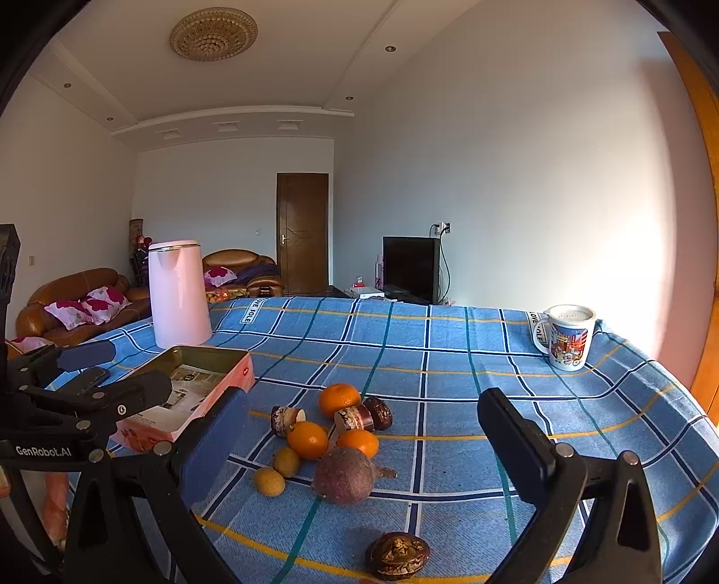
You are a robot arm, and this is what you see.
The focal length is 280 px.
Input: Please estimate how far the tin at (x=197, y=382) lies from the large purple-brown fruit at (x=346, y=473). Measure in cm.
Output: 29.5 centimetres
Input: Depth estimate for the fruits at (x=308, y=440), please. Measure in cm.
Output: 22.4 centimetres
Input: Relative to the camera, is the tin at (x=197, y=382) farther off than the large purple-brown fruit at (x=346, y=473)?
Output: yep
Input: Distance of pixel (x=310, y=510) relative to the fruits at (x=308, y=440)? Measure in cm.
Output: 6.6 centimetres
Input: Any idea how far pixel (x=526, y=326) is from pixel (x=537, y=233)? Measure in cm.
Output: 92.1 centimetres
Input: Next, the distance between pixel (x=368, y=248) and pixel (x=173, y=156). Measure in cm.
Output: 362.6 centimetres
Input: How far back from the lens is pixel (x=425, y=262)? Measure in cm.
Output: 179.0 centimetres
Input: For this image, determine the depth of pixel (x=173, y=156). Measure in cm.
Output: 319.2 centimetres
